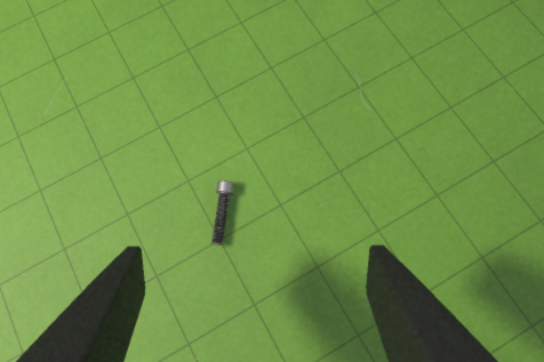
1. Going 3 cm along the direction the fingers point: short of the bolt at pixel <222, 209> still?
yes
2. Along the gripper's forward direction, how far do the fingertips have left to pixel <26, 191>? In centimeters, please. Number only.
7.2
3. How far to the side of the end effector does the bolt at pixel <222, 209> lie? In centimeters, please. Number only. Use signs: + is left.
1.4
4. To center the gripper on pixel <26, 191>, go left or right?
left
